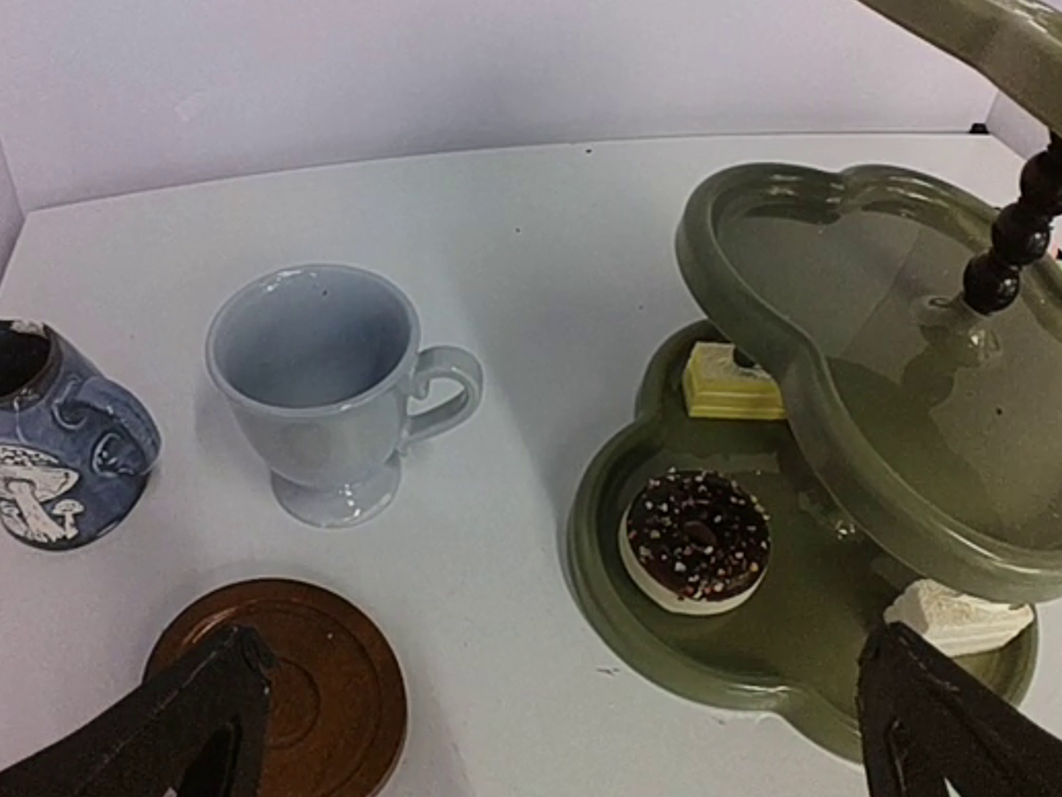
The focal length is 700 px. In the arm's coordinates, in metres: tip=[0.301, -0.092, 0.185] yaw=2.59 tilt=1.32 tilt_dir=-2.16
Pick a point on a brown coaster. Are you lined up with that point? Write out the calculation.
Brown coaster: pixel (290, 695)
Where the gripper would land, going straight down: below the image
Error right in the image ≈ -0.086 m
Error up in the image ≈ 0.046 m
Image right, in the arm's axes = (cos(yaw), sin(yaw)) = (cos(2.59), sin(2.59)) = (-0.852, 0.524)
Image up, in the arm's axes = (-sin(yaw), cos(yaw)) = (-0.524, -0.852)
Move = error right × image right + error up × image up = -0.086 × (-0.852, 0.524) + 0.046 × (-0.524, -0.852) = (0.049, -0.084) m
New position = tip + move = (0.301, -0.092) + (0.049, -0.084) = (0.350, -0.176) m
Length of the move = √(0.049² + (-0.084)²) = 0.097 m
Lined up (within 0.02 m)? 0.097 ≥ 0.02, so no
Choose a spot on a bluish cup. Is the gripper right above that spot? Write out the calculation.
Bluish cup: pixel (321, 383)
Where the gripper would land, going straight down: below the image
Error right in the image ≈ -0.098 m
Error up in the image ≈ 0.184 m
Image right, in the arm's axes = (cos(yaw), sin(yaw)) = (cos(2.59), sin(2.59)) = (-0.852, 0.524)
Image up, in the arm's axes = (-sin(yaw), cos(yaw)) = (-0.524, -0.852)
Move = error right × image right + error up × image up = -0.098 × (-0.852, 0.524) + 0.184 × (-0.524, -0.852) = (-0.013, -0.208) m
New position = tip + move = (0.301, -0.092) + (-0.013, -0.208) = (0.288, -0.300) m
Length of the move = √((-0.013)² + (-0.208)²) = 0.208 m
Lined up (within 0.02 m)? 0.208 ≥ 0.02, so no
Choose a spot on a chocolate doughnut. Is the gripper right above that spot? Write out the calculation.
Chocolate doughnut: pixel (697, 539)
Where the gripper would land, going straight down: below the image
Error right in the image ≈ 0.078 m
Error up in the image ≈ 0.125 m
Image right, in the arm's axes = (cos(yaw), sin(yaw)) = (cos(2.59), sin(2.59)) = (-0.852, 0.524)
Image up, in the arm's axes = (-sin(yaw), cos(yaw)) = (-0.524, -0.852)
Move = error right × image right + error up × image up = 0.078 × (-0.852, 0.524) + 0.125 × (-0.524, -0.852) = (-0.132, -0.066) m
New position = tip + move = (0.301, -0.092) + (-0.132, -0.066) = (0.169, -0.158) m
Length of the move = √((-0.132)² + (-0.066)²) = 0.148 m
Lined up (within 0.02 m)? 0.148 ≥ 0.02, so no
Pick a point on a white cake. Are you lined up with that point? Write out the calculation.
White cake: pixel (958, 617)
Where the gripper would land, going straight down: below the image
Error right in the image ≈ 0.180 m
Error up in the image ≈ 0.068 m
Image right, in the arm's axes = (cos(yaw), sin(yaw)) = (cos(2.59), sin(2.59)) = (-0.852, 0.524)
Image up, in the arm's axes = (-sin(yaw), cos(yaw)) = (-0.524, -0.852)
Move = error right × image right + error up × image up = 0.180 × (-0.852, 0.524) + 0.068 × (-0.524, -0.852) = (-0.189, 0.036) m
New position = tip + move = (0.301, -0.092) + (-0.189, 0.036) = (0.112, -0.056) m
Length of the move = √((-0.189)² + 0.036²) = 0.192 m
Lined up (within 0.02 m)? 0.192 ≥ 0.02, so no
